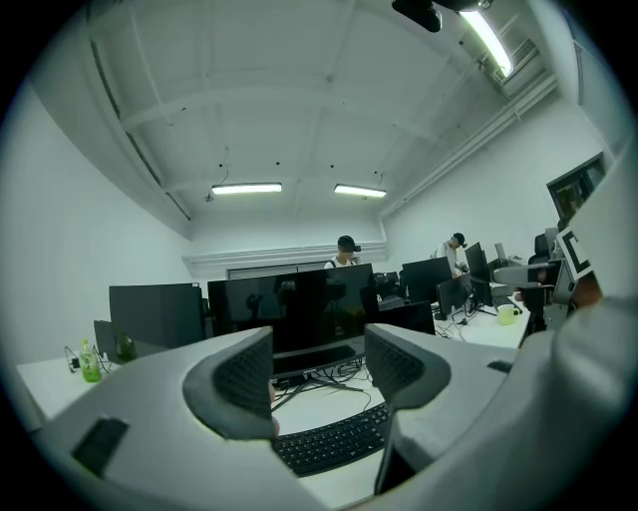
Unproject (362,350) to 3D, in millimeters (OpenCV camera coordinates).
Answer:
(162, 372, 512)

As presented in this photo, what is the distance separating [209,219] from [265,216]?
1.465 meters

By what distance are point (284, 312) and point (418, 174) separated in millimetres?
4137

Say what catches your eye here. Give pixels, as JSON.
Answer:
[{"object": "keyboard", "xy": [335, 440]}]

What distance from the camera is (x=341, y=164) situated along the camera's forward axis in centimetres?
282.9

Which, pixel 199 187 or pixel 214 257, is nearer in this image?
pixel 199 187

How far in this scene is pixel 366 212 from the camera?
4.334 meters

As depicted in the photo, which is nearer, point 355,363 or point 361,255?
point 355,363

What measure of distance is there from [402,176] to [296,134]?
2.738 meters

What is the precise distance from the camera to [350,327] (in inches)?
20.40

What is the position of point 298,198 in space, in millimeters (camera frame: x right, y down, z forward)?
(-500, -1296, 3328)

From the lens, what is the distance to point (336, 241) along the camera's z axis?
3.948 meters

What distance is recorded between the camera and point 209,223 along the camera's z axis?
326.1 centimetres

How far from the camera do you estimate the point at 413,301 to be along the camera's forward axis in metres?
1.054

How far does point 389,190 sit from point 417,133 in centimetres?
184.6

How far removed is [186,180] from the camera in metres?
2.205

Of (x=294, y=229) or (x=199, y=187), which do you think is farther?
(x=294, y=229)

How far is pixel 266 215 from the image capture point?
3628mm
